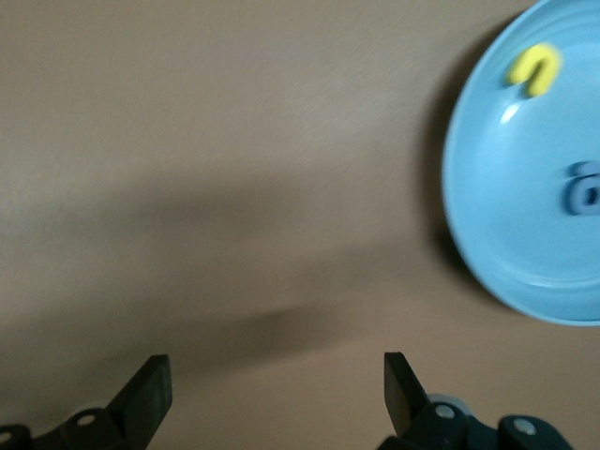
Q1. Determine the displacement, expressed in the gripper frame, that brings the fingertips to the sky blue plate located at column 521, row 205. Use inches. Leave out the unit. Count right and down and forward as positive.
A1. (5.9, -2.6, 2.7)

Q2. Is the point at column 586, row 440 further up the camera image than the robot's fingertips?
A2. no

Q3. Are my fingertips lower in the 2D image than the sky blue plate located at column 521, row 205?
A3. yes

